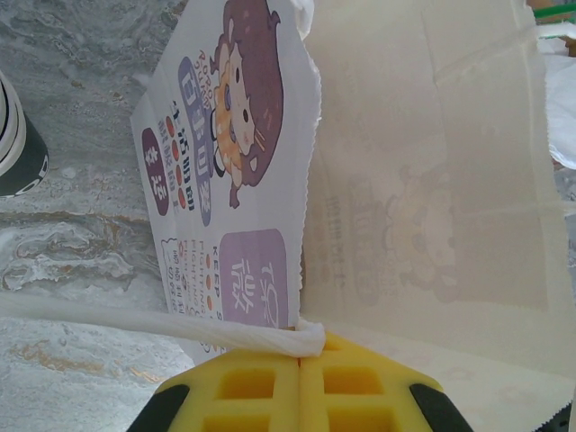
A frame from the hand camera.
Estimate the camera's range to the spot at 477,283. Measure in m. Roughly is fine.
0.17 m
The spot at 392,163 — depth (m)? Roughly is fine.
0.21 m
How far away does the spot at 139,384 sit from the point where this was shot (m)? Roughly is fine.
0.32 m
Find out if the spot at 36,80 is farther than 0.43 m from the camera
no
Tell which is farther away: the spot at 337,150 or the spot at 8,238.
the spot at 8,238
